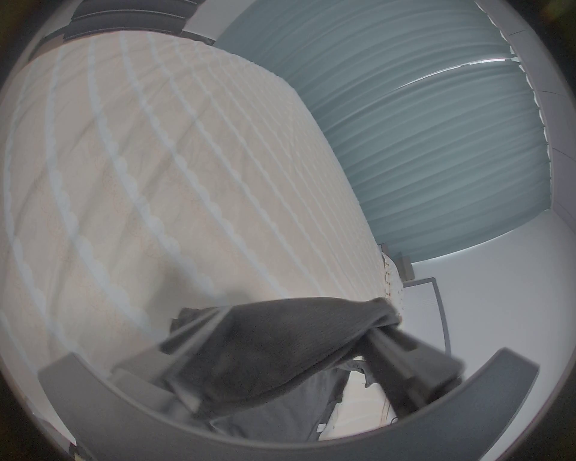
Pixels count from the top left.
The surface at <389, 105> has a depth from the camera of 0.873 m.
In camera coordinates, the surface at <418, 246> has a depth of 1.363 m.
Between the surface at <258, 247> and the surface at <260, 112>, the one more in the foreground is the surface at <258, 247>.
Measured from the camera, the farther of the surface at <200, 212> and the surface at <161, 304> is the surface at <200, 212>.
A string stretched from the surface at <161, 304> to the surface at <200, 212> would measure 0.117 m.
